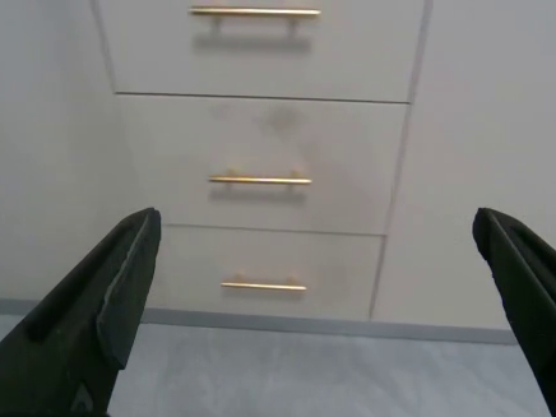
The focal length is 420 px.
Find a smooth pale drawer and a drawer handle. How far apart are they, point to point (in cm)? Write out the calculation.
Smooth pale drawer: pixel (334, 56), depth ~ 53.6 cm
Drawer handle: pixel (237, 282), depth ~ 79.4 cm
Offset across the image ~ 35.9 cm
Depth offset = 79.4 - 53.6 = 25.8 cm
Straight-line distance = sqrt(offset across the image**2 + depth offset**2) = sqrt(35.9**2 + 25.8**2) = 44.2 cm
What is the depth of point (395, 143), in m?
0.603
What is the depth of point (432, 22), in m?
0.506
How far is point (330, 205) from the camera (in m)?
0.674
